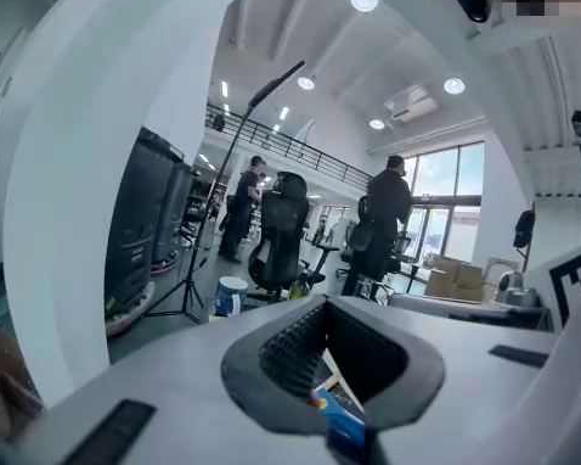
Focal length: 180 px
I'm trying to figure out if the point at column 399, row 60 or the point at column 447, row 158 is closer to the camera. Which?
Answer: point at column 399, row 60
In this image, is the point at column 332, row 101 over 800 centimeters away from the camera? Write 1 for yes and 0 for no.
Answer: 0
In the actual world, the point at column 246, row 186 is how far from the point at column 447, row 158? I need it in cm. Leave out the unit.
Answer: 591
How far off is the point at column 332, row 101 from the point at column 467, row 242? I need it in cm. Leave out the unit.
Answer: 640
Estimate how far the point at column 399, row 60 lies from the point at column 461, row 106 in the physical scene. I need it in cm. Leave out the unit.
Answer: 229
